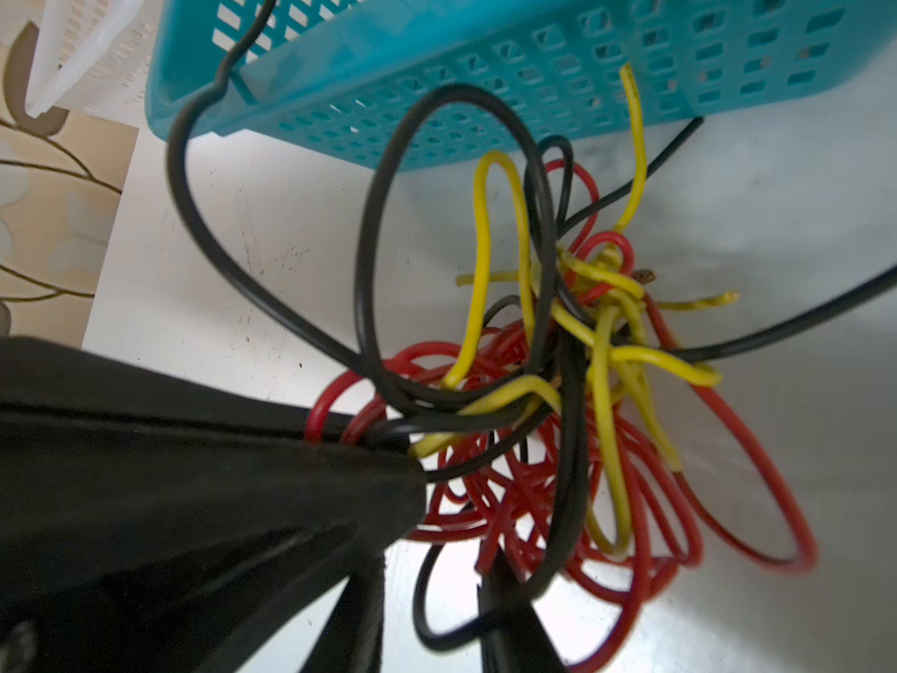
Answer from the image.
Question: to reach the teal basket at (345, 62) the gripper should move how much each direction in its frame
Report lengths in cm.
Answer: Left 2.0 cm, up 10.1 cm, forward 5.5 cm.

